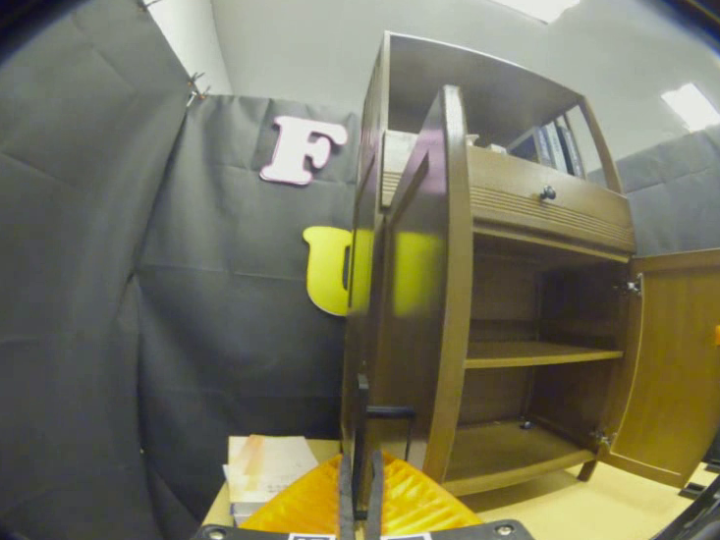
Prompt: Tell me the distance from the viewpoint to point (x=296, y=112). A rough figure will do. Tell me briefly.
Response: About 111 centimeters.

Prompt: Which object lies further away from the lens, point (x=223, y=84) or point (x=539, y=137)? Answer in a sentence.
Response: My answer is point (x=223, y=84).

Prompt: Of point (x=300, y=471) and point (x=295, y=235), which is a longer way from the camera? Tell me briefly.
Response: Looks like point (x=295, y=235).

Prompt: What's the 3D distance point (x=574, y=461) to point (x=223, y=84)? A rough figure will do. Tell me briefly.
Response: Straight line: 289 centimeters.

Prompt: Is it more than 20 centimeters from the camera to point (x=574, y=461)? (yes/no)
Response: Yes.

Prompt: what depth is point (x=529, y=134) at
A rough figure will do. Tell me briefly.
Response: 74 centimeters, roughly.

